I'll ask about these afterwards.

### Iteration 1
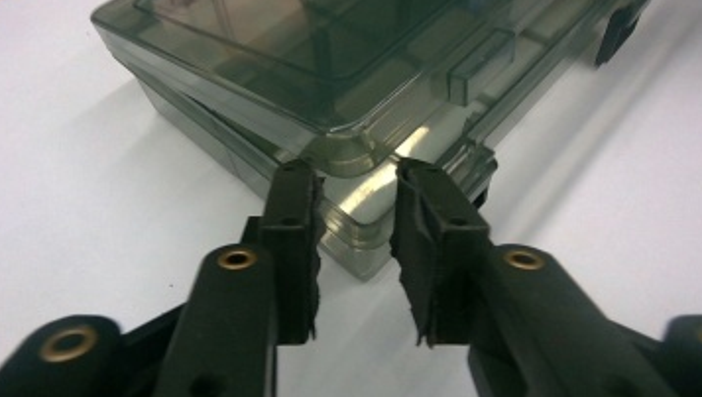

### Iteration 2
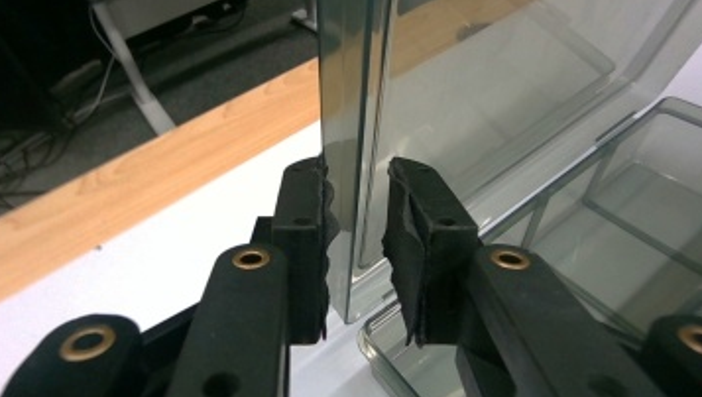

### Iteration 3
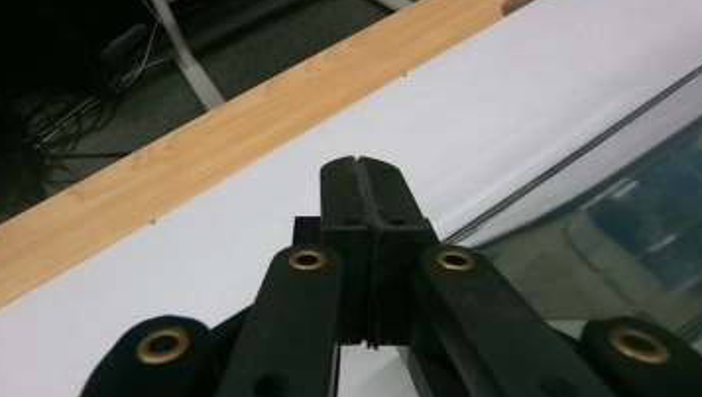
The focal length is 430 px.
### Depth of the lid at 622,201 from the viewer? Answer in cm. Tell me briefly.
Depth: 21 cm.

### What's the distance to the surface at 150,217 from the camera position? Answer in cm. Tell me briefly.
Roughly 29 cm from the viewpoint.

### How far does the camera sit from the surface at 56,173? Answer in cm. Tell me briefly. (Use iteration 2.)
Approximately 133 cm.

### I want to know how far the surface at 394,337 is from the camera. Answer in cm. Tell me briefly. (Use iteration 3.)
Its depth is about 9 cm.

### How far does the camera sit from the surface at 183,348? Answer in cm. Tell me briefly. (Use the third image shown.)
6 cm from the camera.

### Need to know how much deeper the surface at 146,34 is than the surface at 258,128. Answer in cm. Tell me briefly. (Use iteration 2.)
Looks like 143 cm.

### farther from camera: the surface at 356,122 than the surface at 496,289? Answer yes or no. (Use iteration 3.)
Yes.

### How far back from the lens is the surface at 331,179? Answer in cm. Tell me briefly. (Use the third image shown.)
Around 11 cm.

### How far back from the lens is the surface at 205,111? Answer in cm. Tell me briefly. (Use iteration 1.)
Maybe 14 cm.

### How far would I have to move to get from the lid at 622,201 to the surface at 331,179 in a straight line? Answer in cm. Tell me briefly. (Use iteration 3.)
They're about 17 cm apart.

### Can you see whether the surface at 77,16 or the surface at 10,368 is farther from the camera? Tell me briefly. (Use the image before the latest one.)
I think the surface at 77,16.

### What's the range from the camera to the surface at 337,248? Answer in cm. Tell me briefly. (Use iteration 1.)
Estimated at 13 cm.

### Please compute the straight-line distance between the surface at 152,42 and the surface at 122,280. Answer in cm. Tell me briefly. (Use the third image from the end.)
Straight line: 8 cm.

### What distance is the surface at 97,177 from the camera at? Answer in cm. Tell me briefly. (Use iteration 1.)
About 17 cm from the camera.

